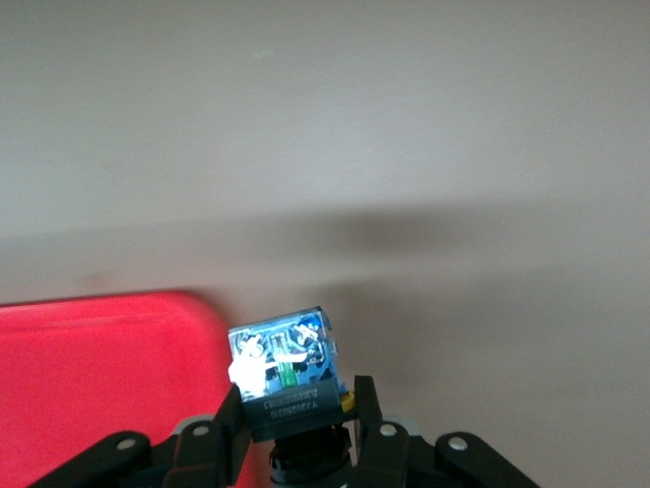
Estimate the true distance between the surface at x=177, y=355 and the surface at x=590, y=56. The estimated distance from the surface at x=590, y=56 to the surface at x=177, y=355 is 294 millimeters.
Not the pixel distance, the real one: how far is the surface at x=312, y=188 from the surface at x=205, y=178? The distance separating the surface at x=312, y=188 and the surface at x=205, y=178 is roughly 65 millimeters.
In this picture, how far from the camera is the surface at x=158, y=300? The depth of the surface at x=158, y=300 is 241 millimeters.
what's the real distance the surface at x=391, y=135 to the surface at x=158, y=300 A string stretched from the surface at x=391, y=135 to the surface at x=158, y=300 would measure 171 millimeters.
